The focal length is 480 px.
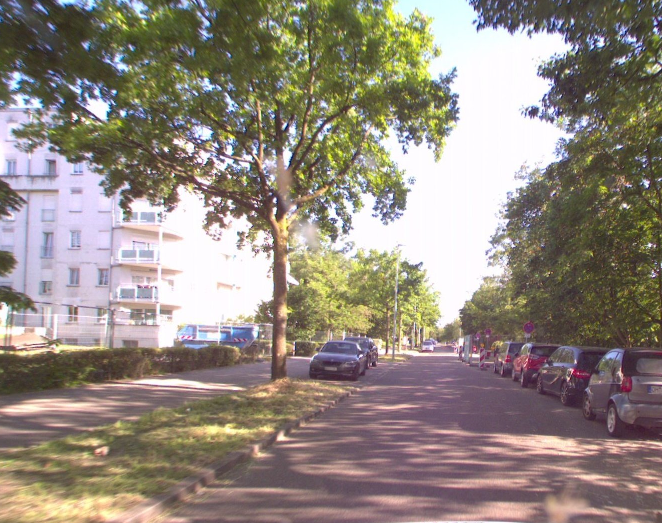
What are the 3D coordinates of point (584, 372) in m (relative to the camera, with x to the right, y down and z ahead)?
(6.11, 2.57, 10.46)

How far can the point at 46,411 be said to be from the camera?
9871mm

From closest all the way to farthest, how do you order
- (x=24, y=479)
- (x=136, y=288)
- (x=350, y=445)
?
(x=24, y=479)
(x=350, y=445)
(x=136, y=288)

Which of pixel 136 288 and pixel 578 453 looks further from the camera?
pixel 136 288

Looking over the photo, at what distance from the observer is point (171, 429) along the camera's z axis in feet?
25.6

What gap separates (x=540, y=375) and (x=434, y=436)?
26.1 ft

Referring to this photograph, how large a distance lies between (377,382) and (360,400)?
5.43 meters

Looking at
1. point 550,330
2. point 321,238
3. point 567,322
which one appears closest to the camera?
point 321,238

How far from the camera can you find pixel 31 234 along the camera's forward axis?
4386cm

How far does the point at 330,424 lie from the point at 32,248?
4119 centimetres

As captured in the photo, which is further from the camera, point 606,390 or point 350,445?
point 606,390

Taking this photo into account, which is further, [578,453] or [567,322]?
[567,322]

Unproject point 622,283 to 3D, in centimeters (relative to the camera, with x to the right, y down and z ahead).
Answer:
(1032, 64, 1546)

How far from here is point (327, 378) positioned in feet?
58.4

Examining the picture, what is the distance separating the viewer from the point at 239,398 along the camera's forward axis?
36.7ft

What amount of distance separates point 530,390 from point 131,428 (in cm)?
1145

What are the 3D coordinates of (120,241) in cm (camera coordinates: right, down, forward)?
(-1469, -112, 4079)

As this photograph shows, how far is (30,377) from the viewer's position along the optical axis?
40.9 feet

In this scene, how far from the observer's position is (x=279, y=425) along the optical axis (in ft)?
27.0

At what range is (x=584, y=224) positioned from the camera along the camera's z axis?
42.5ft

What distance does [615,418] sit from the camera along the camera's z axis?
6.97 meters

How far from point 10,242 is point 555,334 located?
134 feet

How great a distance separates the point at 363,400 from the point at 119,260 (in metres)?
31.8
